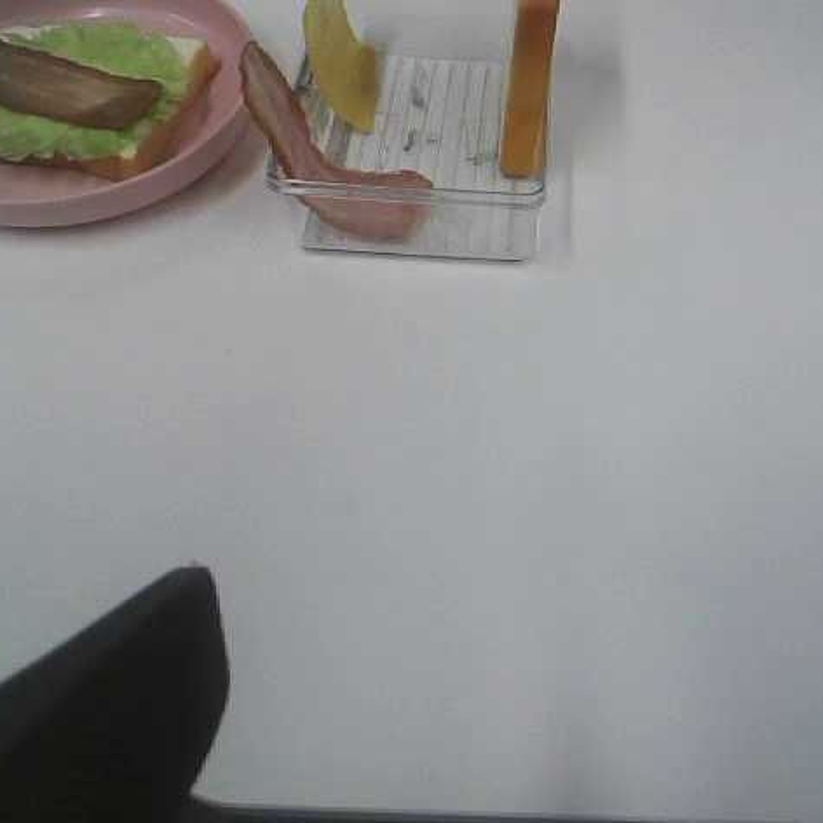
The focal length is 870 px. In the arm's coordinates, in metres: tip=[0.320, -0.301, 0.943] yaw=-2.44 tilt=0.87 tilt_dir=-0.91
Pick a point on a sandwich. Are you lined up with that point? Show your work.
Sandwich: pixel (95, 96)
Going straight down, the gripper lands at: (496, 770)
Gap right in the image ≈ -0.215 m
Gap up in the image ≈ 0.322 m
Image right, in the arm's axes = (cos(yaw), sin(yaw)) = (cos(-2.44), sin(-2.44)) = (-0.764, -0.645)
Image up, in the arm's axes = (-sin(yaw), cos(yaw)) = (0.645, -0.764)
Move = gap right × image right + gap up × image up = -0.215 × (-0.764, -0.645) + 0.322 × (0.645, -0.764) = (0.372, -0.107) m
New position = tip + move = (0.320, -0.301) + (0.372, -0.107) = (0.692, -0.408) m
Length of the move = √(0.372² + (-0.107)²) = 0.387 m
Lined up (within 0.02 m)? 0.387 ≥ 0.02, so no
